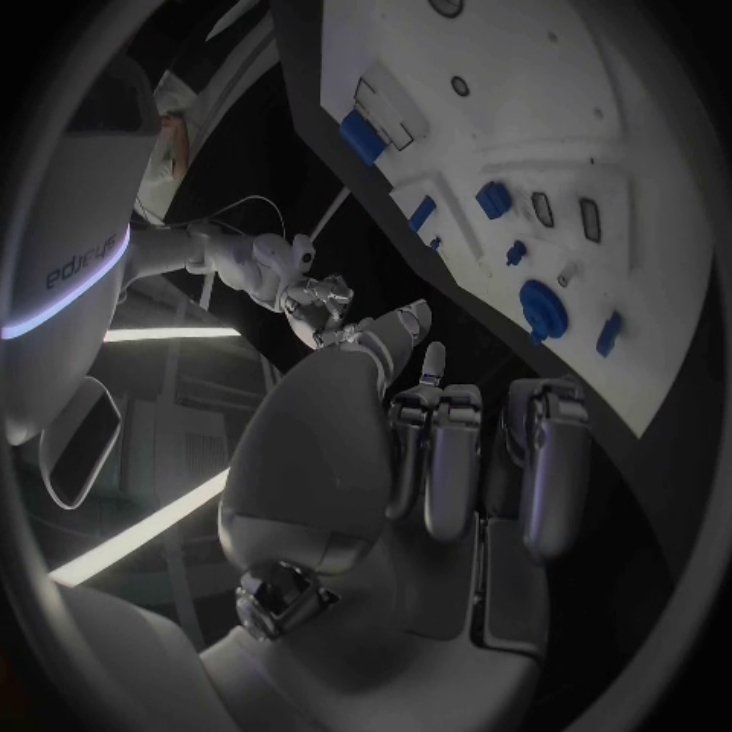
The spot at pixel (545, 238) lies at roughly 11.5 centimetres from the camera.
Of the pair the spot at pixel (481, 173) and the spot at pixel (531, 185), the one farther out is the spot at pixel (481, 173).
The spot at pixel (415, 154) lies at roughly 18.6 centimetres from the camera.
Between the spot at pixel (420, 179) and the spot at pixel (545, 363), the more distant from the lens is the spot at pixel (545, 363).
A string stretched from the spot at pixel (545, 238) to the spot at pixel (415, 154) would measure 15.8 centimetres.
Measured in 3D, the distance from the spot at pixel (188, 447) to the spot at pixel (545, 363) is 250.7 centimetres.
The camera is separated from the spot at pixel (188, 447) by 152.8 centimetres.
